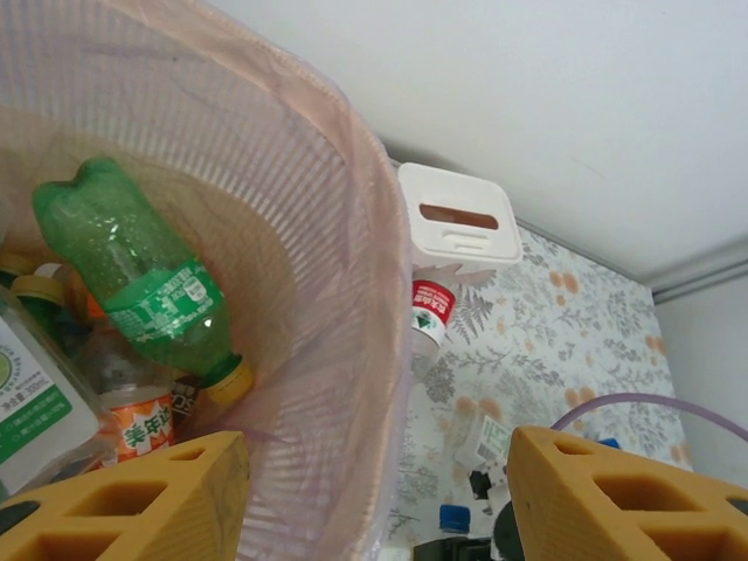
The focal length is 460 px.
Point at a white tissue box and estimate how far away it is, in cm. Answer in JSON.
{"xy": [458, 216], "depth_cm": 57.8}
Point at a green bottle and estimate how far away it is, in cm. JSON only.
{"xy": [134, 281], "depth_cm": 24.7}
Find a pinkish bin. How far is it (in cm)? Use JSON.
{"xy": [333, 304], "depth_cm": 23.0}
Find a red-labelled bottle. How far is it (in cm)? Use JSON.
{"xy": [430, 316], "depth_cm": 51.6}
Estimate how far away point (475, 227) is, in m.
0.584
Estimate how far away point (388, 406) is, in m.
0.167
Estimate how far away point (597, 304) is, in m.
0.818
